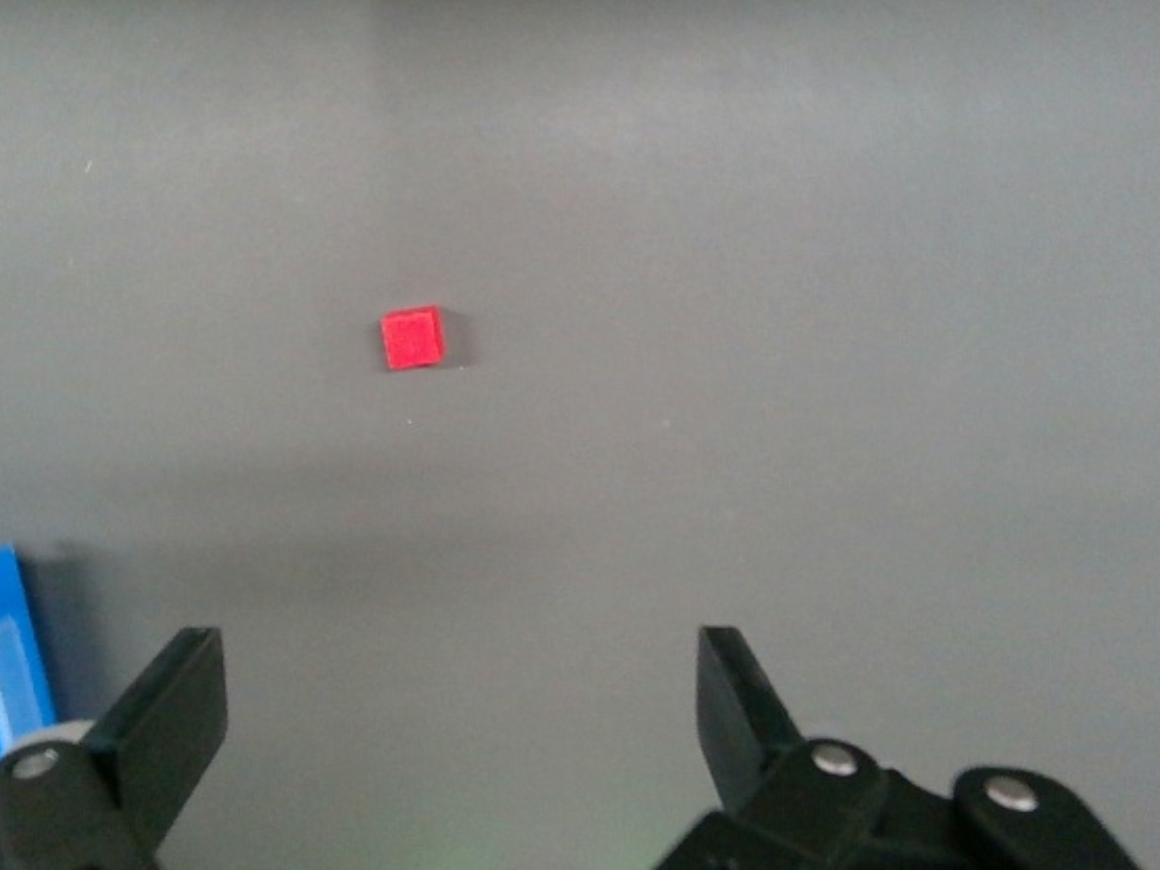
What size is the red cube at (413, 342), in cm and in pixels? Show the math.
Real span ≈ 4.1 cm
Edges: (409, 309), (416, 367)
Span in pixels = √((416 − 409)² + (367 − 309)²) = 58 px
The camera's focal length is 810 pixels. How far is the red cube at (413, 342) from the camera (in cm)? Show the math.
Depth = focal length × real span / span in pixels = 810 × 4.1 / 58 = 57.3 cm
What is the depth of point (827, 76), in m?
0.547
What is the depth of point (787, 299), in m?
0.578
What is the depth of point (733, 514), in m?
0.610
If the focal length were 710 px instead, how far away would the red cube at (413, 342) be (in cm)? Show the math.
Depth = focal length × real span / span in pixels = 710 × 4.1 / 58 = 50.2 cm
